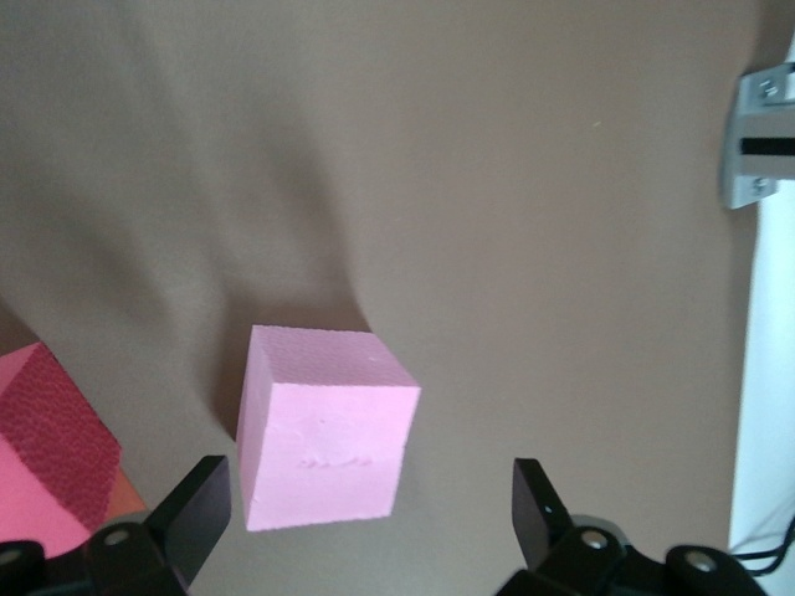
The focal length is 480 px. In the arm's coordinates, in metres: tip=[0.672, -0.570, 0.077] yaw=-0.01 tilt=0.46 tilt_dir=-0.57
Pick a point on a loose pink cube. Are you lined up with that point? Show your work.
Loose pink cube: at (324, 426)
Going straight down, the gripper lands at: (349, 444)
Offset right in the image: about -0.009 m
Offset up in the image: about 0.010 m
Image right, in the arm's axes = (cos(yaw), sin(yaw)) = (cos(-0.01), sin(-0.01)) = (1.000, -0.010)
Image up, in the arm's axes = (-sin(yaw), cos(yaw)) = (0.010, 1.000)
Move = offset right * image right + offset up * image up = -0.009 * (1.000, -0.010) + 0.010 * (0.010, 1.000) = (-0.009, 0.010) m
Target = tip + move = (0.672, -0.570) + (-0.009, 0.010) = (0.663, -0.560) m
Length of the move = sqrt((-0.009)^2 + 0.010^2) = 0.013 m
Lined up (within 0.02 m)? 0.013 < 0.02, so yes
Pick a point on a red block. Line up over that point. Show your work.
Red block: at (55, 428)
Going straight down, the gripper lands at: (349, 444)
Offset right in the image: about -0.099 m
Offset up in the image: about 0.017 m
Image right, in the arm's axes = (cos(yaw), sin(yaw)) = (cos(-0.01), sin(-0.01)) = (1.000, -0.010)
Image up, in the arm's axes = (-sin(yaw), cos(yaw)) = (0.010, 1.000)
Move = offset right * image right + offset up * image up = -0.099 * (1.000, -0.010) + 0.017 * (0.010, 1.000) = (-0.099, 0.018) m
Target = tip + move = (0.672, -0.570) + (-0.099, 0.018) = (0.573, -0.552) m
Length of the move = sqrt((-0.099)^2 + 0.018^2) = 0.101 m
Already lined up (within 0.02 m)? 0.101 >= 0.02, so no
